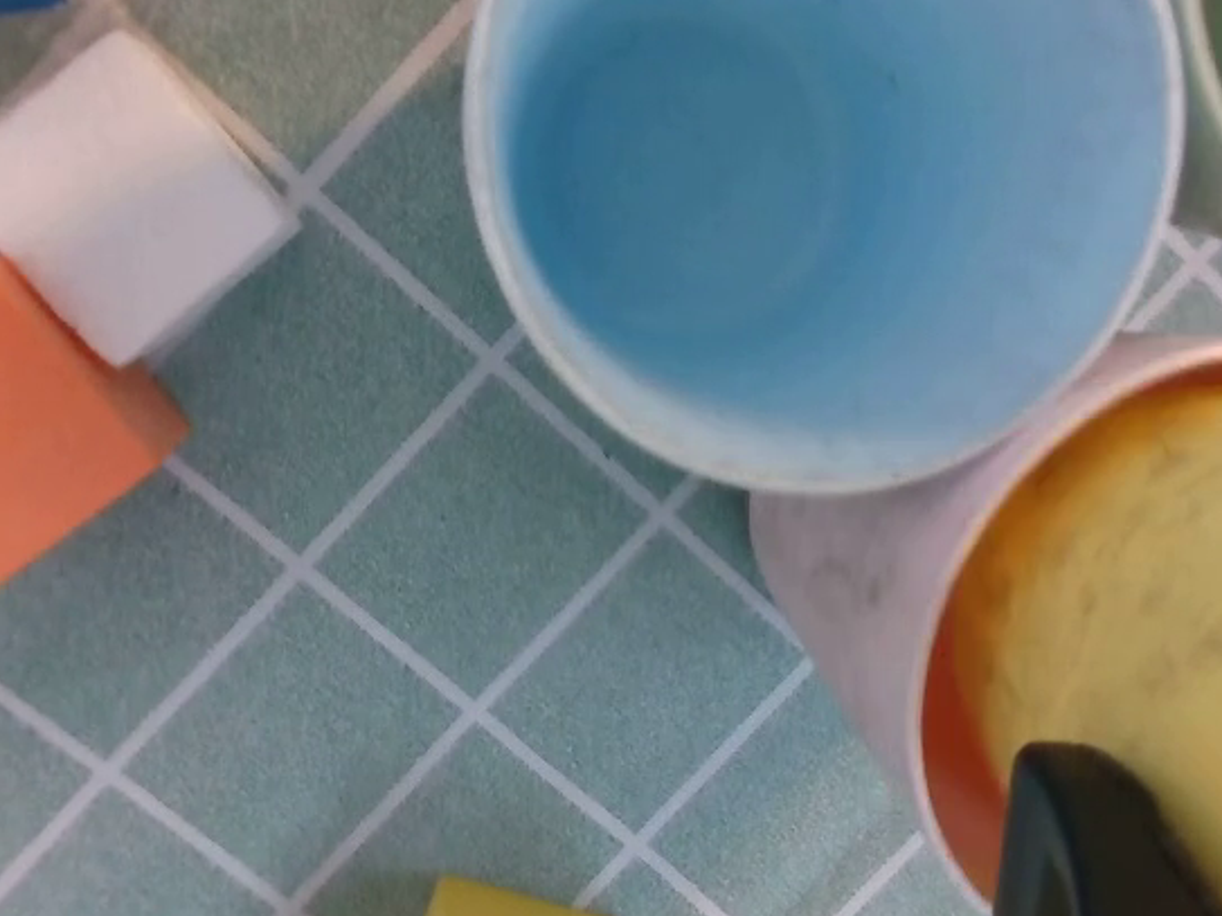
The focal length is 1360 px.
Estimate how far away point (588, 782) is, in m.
0.248
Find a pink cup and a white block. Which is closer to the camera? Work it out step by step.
Pink cup: at (851, 570), depth ≈ 16.8 cm
White block: at (120, 187), depth ≈ 19.0 cm
Comparison: 16.8 < 19.0
Closer to the camera: pink cup
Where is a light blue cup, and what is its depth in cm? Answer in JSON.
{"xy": [818, 201], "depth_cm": 22.2}
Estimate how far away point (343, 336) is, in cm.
22.8
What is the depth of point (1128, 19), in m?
0.136
